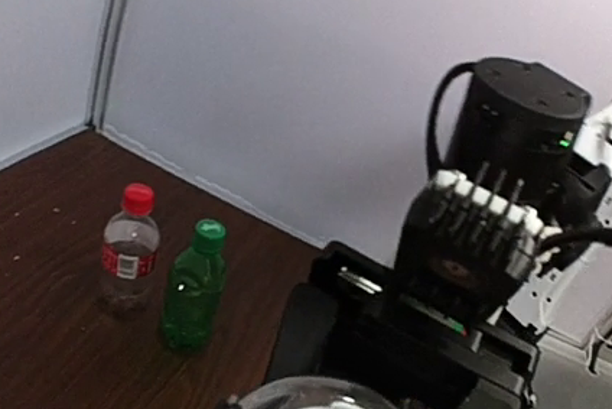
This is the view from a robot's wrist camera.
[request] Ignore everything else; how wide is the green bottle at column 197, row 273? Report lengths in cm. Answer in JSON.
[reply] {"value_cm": 5.4}
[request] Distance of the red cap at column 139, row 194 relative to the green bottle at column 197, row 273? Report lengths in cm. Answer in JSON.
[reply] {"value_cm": 9.7}
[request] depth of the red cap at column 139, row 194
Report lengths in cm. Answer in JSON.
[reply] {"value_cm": 45.7}
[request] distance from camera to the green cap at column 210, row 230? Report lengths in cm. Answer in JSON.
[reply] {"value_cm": 44.9}
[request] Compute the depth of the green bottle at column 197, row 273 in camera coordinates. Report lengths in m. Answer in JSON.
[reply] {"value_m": 0.458}
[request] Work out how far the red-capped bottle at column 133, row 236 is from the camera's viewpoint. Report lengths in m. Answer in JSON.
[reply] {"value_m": 0.473}
